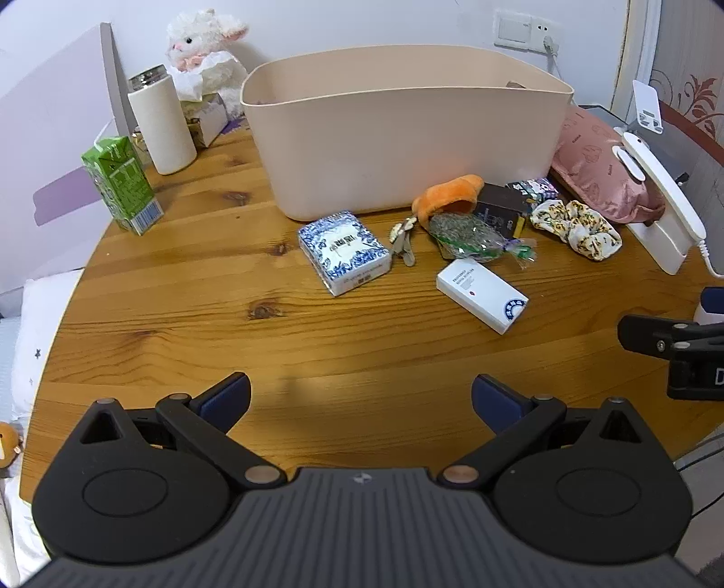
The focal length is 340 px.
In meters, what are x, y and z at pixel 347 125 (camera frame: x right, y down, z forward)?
(-0.012, -0.119, 0.215)

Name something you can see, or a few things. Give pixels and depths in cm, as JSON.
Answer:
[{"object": "herb sachet", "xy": [466, 235], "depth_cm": 23.3}, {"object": "white flask", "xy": [161, 122], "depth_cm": 34.0}, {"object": "blue-and-white box", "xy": [344, 251], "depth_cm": 23.8}, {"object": "plush lamb", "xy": [204, 50], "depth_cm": 41.0}, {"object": "white box", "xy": [482, 294], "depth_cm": 21.7}, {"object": "floral scrunchie", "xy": [575, 226], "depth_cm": 25.1}]

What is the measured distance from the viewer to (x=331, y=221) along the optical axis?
262mm

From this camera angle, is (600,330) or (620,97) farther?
(620,97)

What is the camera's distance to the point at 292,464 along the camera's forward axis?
6.70 inches

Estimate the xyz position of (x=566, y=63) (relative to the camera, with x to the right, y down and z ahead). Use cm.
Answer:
(48.6, -55.9, 55.9)

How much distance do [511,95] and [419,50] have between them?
0.670ft

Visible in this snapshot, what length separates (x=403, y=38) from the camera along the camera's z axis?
52.9 cm

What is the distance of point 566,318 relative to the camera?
8.59 inches

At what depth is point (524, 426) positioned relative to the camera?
0.250 feet

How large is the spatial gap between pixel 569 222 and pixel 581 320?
0.318 feet

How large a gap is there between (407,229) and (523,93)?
0.15 m

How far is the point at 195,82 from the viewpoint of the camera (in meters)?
0.40

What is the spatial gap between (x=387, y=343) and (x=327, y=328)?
1.64 inches

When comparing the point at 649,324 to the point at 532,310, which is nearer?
the point at 649,324

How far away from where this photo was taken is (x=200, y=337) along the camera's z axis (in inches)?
8.97

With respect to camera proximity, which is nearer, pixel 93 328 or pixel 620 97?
pixel 93 328

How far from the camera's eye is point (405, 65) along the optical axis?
35.1cm
